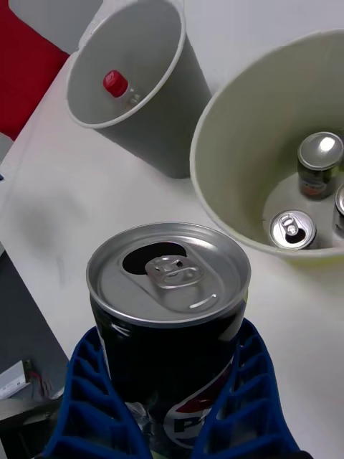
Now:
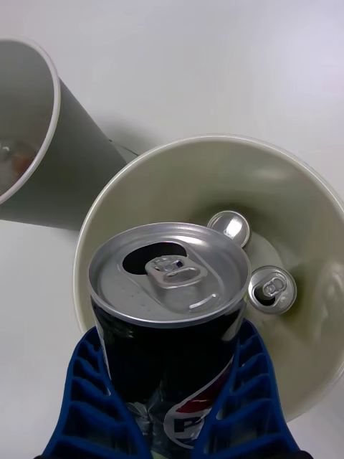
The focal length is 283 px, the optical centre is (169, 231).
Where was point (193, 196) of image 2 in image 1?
[292, 116]
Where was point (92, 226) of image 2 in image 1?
[208, 121]
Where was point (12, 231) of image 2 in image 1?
[117, 179]
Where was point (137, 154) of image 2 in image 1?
[232, 110]
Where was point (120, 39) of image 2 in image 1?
[222, 13]
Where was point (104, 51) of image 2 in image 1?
[207, 26]
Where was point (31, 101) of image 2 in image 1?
[151, 54]
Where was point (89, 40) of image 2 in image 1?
[193, 19]
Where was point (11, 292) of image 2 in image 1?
[113, 228]
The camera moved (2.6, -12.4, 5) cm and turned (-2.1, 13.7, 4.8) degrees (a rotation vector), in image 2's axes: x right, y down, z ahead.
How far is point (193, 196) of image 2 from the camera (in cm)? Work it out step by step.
In image 1: (292, 116)
Lens distortion: small
Corrected for the turn = (292, 116) rotated by (2.1, -13.7, -4.8) degrees = (209, 105)
Shift in y = 105 − 196 = -91 px
Pixels from centre = 105 − 231 = -126 px
Depth = (focal length × move down − pixels from centre × move ahead) / shift = (283 × (-12.4) − (-126) × 5) / (-91) = (-3509.2 − (-630)) / (-91) = -2879.2 / (-91) = 31.6 cm
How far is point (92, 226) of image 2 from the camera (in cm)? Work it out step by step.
In image 1: (208, 121)
Lens distortion: small
Corrected for the turn = (208, 121) rotated by (2.1, -13.7, -4.8) degrees = (130, 109)
Shift in y = 109 − 226 = -117 px
Pixels from centre = 109 − 231 = -122 px
Depth = (focal length × move down − pixels from centre × move ahead) / shift = (283 × (-12.4) − (-122) × 5) / (-117) = (-3509.2 − (-610)) / (-117) = -2899.2 / (-117) = 24.8 cm
